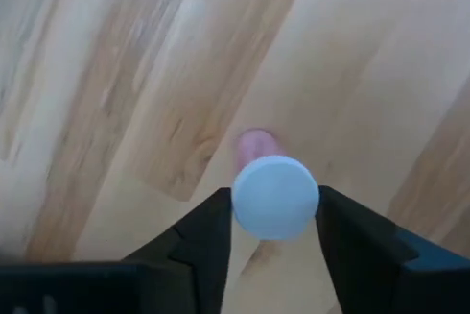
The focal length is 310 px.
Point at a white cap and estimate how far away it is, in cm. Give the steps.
Location: (274, 193)
Endpoints: (232, 197), (318, 197)
Size in pixels = 318 - 232 = 86 px
True size ~ 2.6 cm
Distance = focal length * true size / size in pixels = 310 * 2.6 / 86 = 9.4 cm
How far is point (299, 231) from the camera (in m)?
0.097
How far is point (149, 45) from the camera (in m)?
0.142
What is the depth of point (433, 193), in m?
0.159
